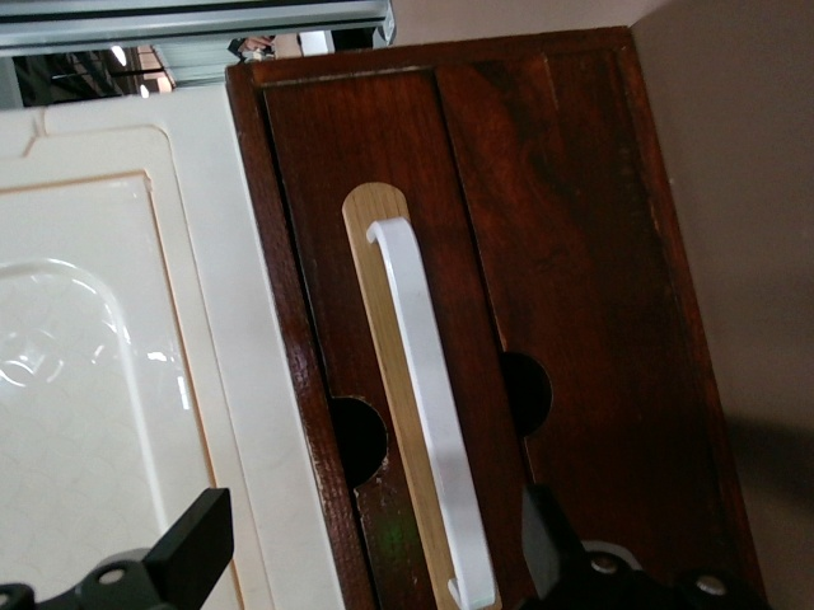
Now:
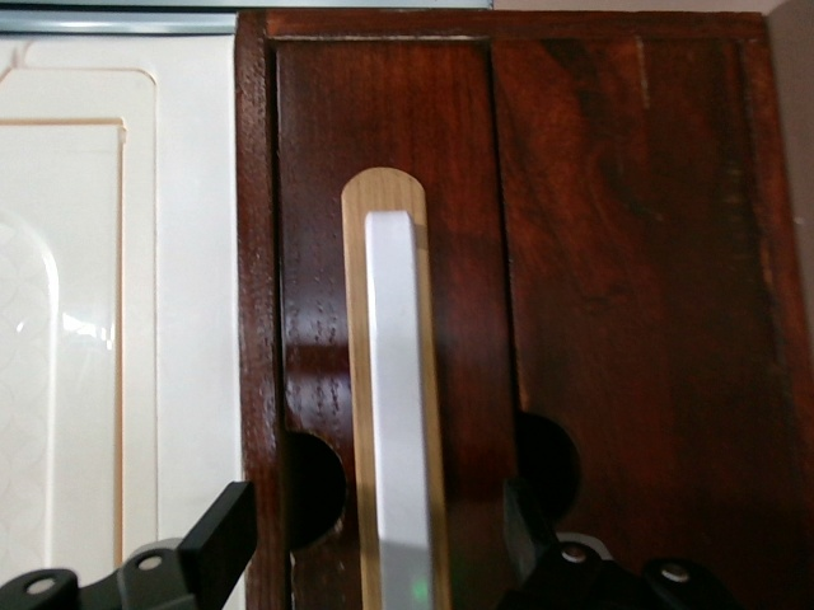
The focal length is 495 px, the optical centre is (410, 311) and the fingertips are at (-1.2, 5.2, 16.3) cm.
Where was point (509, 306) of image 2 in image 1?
[482, 276]
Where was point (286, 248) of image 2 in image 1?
[305, 258]
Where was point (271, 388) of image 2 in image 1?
[314, 368]
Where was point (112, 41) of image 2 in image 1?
[120, 102]
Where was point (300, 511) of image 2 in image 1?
[354, 457]
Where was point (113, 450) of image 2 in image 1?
[199, 441]
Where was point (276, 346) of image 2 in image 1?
[312, 335]
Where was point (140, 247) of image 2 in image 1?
[185, 275]
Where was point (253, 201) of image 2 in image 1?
[273, 224]
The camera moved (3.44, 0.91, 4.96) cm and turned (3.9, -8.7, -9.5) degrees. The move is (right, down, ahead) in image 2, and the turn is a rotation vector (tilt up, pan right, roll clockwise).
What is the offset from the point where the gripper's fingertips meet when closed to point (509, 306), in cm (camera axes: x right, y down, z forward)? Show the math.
Same point in image 1: (482, 276)
Lens distortion: small
Without the rotation = (482, 276) rotated by (-3.9, 8.7, 9.5) degrees = (563, 328)
Shift in x = 563 - 509 = 54 px
Pixels from centre = 563 - 410 = 153 px
Depth = (focal length * move right - pixels from centre * move ahead) / shift = (495 * 3.44 - 153 * 4.96) / 54 = (1702.8 - 758.88) / 54 = 943.92 / 54 = 17.5 cm
Right of the camera = (x - centre x) * depth / focal length = (509 - 410) * 17.5 / 495 = 3.5 cm
Down from the camera = (y - centre y) * depth / focal length = (306 - 311) * 17.5 / 495 = -0.2 cm
From the fingertips = (right, down, depth) - fingertips = (3.5, -0.2, 17.5) - (-1.2, 5.2, 16.3) = (4.7, -5.4, 1.2) cm
Between the fingers? no
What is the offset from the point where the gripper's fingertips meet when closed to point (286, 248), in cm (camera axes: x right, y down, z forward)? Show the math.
Same point in image 1: (305, 258)
Lens distortion: small
Without the rotation = (305, 258) rotated by (-3.9, 8.7, 9.5) degrees = (389, 282)
Shift in x = 389 - 286 = 103 px
Pixels from centre = 389 - 410 = -21 px
Depth = (focal length * move right - pixels from centre * move ahead) / shift = (495 * 3.44 - (-21) * 4.96) / 103 = (1702.8 - (-104.16)) / 103 = 1806.96 / 103 = 17.5 cm
Right of the camera = (x - centre x) * depth / focal length = (286 - 410) * 17.5 / 495 = -4.4 cm
Down from the camera = (y - centre y) * depth / focal length = (248 - 311) * 17.5 / 495 = -2.2 cm
From the fingertips = (right, down, depth) - fingertips = (-4.4, -2.2, 17.5) - (-1.2, 5.2, 16.3) = (-3.2, -7.4, 1.2) cm
Between the fingers? no
